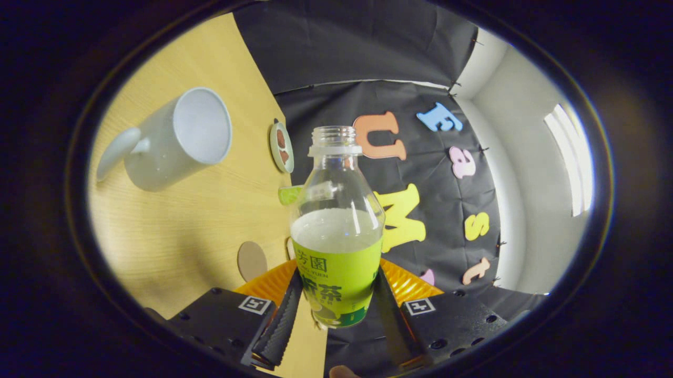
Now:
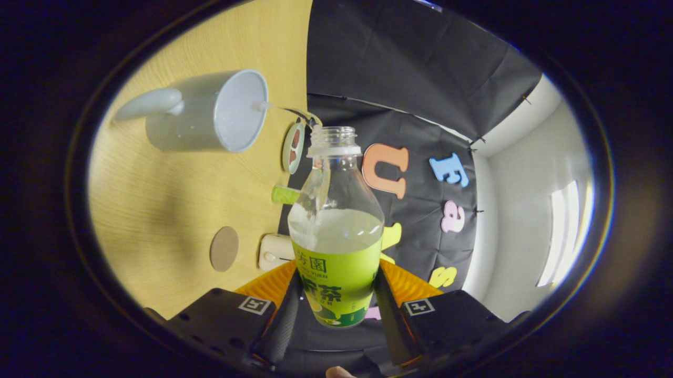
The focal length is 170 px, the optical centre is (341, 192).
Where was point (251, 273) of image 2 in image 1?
hidden
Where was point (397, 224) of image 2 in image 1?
[411, 185]
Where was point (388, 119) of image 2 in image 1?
[361, 91]
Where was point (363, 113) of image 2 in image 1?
[335, 94]
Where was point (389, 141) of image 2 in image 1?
[371, 110]
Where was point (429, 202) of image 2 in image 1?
[433, 154]
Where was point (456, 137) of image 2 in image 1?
[433, 88]
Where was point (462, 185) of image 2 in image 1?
[457, 129]
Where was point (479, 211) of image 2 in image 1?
[485, 149]
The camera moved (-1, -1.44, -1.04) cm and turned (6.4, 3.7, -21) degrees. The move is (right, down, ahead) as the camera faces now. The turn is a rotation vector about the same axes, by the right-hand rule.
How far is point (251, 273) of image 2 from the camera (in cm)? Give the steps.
Match in image 1: hidden, so can't triangulate
Estimated depth ≈ 49.2 cm
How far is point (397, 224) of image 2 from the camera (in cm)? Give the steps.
Match in image 1: (411, 185)
Lens distortion: too large to triangulate
Estimated depth ≈ 93.5 cm
